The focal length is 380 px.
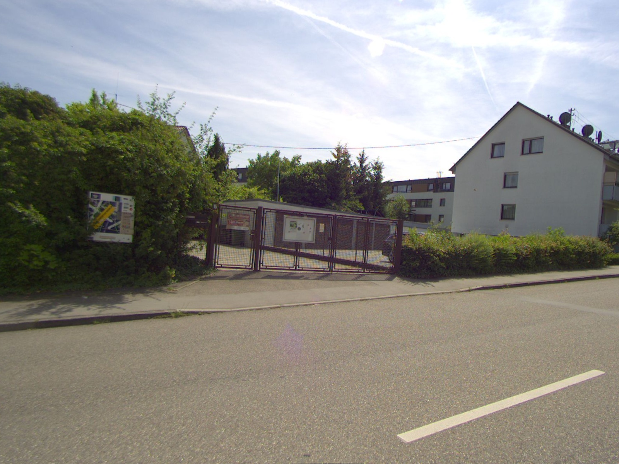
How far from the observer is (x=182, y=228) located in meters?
10.3

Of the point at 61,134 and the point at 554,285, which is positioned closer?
the point at 61,134

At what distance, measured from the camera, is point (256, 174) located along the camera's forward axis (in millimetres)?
46194

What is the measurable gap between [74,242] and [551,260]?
1591 cm

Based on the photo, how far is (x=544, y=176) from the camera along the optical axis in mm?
29345

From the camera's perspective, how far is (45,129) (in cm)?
851

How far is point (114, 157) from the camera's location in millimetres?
8743

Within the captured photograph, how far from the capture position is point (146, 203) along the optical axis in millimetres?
8882

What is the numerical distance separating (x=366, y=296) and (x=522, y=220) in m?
27.5

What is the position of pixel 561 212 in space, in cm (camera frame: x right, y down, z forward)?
(1941, -146, 2818)

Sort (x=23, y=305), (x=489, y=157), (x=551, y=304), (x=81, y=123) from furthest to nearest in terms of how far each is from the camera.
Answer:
(x=489, y=157), (x=81, y=123), (x=551, y=304), (x=23, y=305)

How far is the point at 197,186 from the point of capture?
31.9 ft

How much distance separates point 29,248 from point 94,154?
2.25 metres

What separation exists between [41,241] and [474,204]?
3349cm

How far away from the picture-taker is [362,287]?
371 inches

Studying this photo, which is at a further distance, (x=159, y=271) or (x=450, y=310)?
(x=159, y=271)

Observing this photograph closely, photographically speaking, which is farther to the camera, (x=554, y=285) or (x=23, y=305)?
(x=554, y=285)

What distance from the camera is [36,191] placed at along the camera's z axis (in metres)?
8.23

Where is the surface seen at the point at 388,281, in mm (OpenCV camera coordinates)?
(2141, 1298, 10218)

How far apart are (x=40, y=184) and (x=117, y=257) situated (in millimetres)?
2060

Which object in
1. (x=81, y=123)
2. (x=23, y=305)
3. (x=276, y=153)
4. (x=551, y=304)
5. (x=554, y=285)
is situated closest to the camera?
(x=23, y=305)

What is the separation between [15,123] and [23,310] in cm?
406

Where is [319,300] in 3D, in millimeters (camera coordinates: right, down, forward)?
(219, 1423, 8205)
